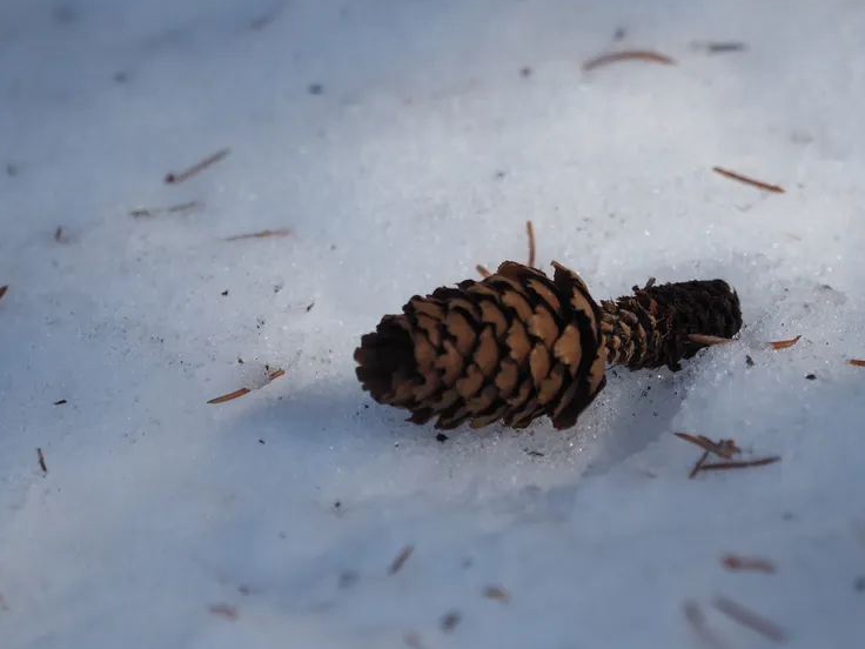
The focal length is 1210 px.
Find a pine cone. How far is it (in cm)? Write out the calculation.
Location: (530, 345)
Edges: (357, 374), (741, 312)
Size in the image = sqrt((741 - 357)^2 + (374 - 312)^2) = 389 px
True size ≈ 7.7 cm
Depth = focal length * true size / size in the image = 1210 * 7.7 / 389 = 24.0 cm
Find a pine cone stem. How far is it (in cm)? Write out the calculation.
Location: (666, 322)
Edges: (603, 341), (739, 300)
Size in the image = sqrt((739 - 603)^2 + (341 - 300)^2) = 142 px
True size ≈ 3.0 cm
Depth = focal length * true size / size in the image = 1210 * 3.0 / 142 = 25.6 cm
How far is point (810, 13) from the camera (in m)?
0.308
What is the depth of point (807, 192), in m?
0.289
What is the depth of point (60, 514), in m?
0.244
